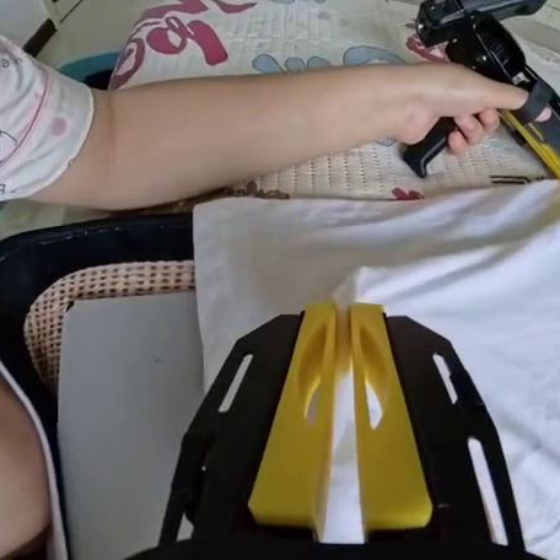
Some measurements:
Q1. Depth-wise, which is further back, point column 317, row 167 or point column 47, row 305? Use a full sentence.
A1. As for point column 317, row 167 and point column 47, row 305, the farther away is point column 317, row 167.

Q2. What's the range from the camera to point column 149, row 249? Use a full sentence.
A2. The camera is separated from point column 149, row 249 by 31.6 cm.

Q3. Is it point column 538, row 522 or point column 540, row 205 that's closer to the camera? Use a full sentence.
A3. Comparing point column 538, row 522 with point column 540, row 205, the nearer to the camera is point column 538, row 522.

